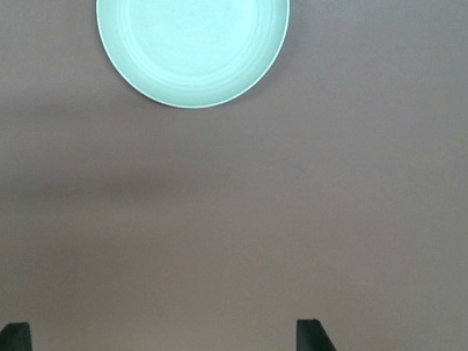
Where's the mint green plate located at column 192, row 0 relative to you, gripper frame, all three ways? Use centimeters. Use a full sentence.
Expressed in the hand's own frame, the displacement to the mint green plate located at column 192, row 0 is 1.3 centimetres right, 21.0 centimetres up and 39.1 centimetres forward.
